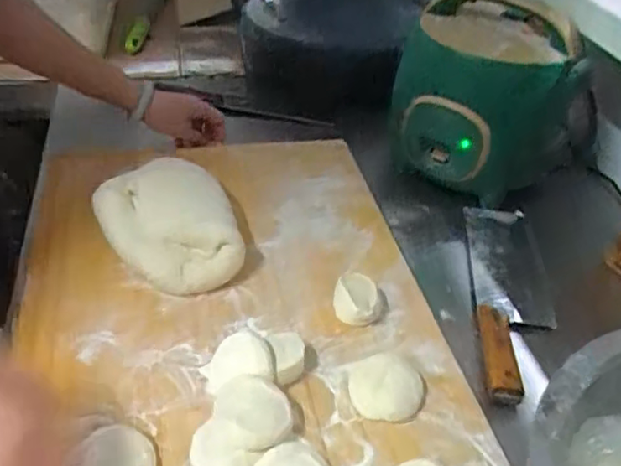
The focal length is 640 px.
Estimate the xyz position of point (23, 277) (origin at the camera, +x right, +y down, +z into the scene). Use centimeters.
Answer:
(-31.4, 4.8, 69.7)

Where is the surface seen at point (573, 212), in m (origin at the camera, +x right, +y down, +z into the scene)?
(0.404, -0.032, 0.981)

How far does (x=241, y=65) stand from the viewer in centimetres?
115.8

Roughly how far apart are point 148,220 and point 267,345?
21.5cm

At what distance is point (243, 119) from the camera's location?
1.034 meters

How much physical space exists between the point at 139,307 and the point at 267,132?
444mm

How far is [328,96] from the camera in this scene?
3.264 ft

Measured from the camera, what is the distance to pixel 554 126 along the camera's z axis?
2.765 feet

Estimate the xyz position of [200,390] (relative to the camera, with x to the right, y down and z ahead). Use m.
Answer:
(-0.098, 0.140, 0.568)

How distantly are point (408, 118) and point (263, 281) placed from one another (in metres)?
0.317

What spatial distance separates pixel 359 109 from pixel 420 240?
0.279 m

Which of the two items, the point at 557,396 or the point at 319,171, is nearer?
the point at 557,396

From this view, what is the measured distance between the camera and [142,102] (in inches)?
34.21

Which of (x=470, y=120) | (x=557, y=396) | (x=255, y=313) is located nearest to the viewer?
(x=557, y=396)

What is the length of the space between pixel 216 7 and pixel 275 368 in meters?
0.974

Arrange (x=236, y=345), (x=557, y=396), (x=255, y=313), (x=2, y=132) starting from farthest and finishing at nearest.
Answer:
1. (x=2, y=132)
2. (x=255, y=313)
3. (x=236, y=345)
4. (x=557, y=396)

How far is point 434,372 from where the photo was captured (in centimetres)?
61.4

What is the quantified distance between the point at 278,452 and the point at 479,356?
24.0 centimetres

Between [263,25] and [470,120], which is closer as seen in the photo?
[470,120]

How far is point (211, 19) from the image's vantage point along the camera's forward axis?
1316mm

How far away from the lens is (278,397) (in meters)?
0.537

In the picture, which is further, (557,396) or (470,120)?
(470,120)

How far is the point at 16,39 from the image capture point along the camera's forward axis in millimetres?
775
